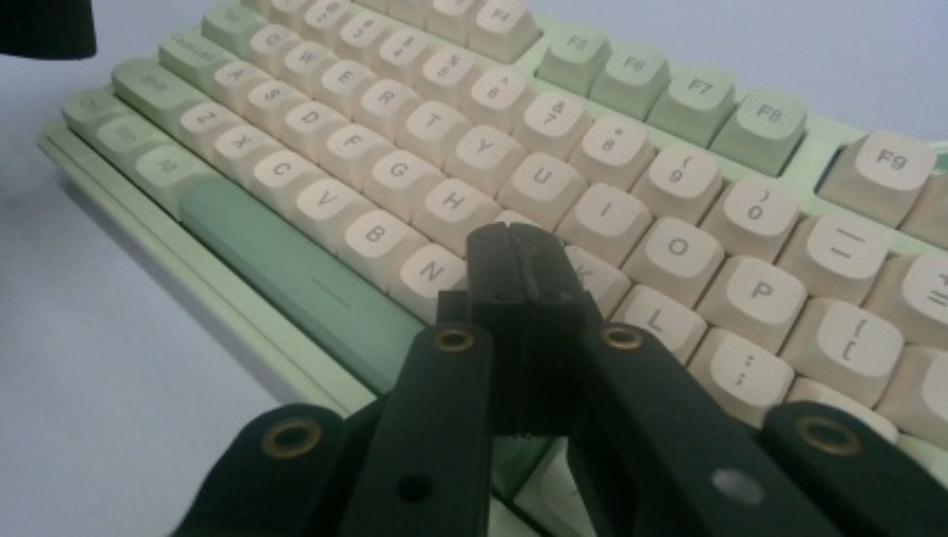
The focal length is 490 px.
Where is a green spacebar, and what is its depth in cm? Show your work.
Pixel: (347, 316)
Opposite edges: (278, 304), (319, 249)
Size in the image = sqrt((319 - 278)**2 + (304 - 249)**2) = 69 px
Real size ~ 1.7 cm
Depth = focal length * real size / size in the image = 490 * 1.7 / 69 = 12.1 cm
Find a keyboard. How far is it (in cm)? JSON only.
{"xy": [327, 130], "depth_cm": 14.3}
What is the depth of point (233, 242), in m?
0.13
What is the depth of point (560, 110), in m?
0.13
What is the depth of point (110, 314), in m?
0.15
